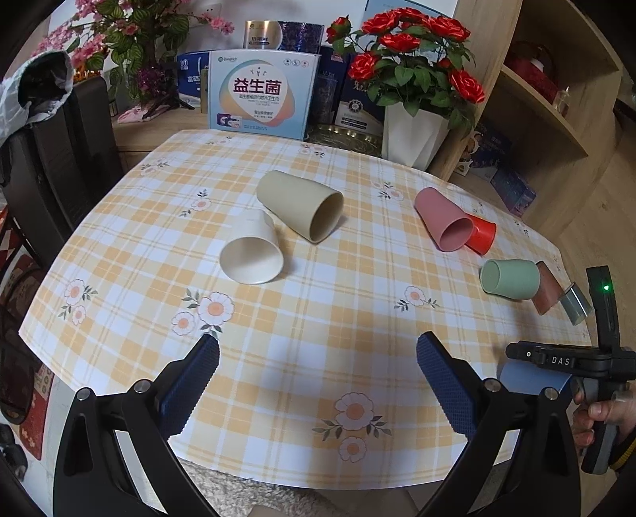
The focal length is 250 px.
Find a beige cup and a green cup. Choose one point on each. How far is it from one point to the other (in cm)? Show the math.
Beige cup: pixel (310, 207), depth: about 27.0 cm
Green cup: pixel (515, 278), depth: about 28.9 cm
Difference across the image: about 33.1 cm
Depth difference = 28.9 - 27.0 = 1.9 cm
Total distance = sqrt(difference across the image^2 + depth difference^2) = sqrt(33.1^2 + 1.9^2) = 33.2 cm
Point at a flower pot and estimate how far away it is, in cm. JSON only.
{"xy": [412, 140], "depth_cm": 46.4}
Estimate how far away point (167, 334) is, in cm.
20.7
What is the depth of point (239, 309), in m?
0.24
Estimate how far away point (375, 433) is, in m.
0.19
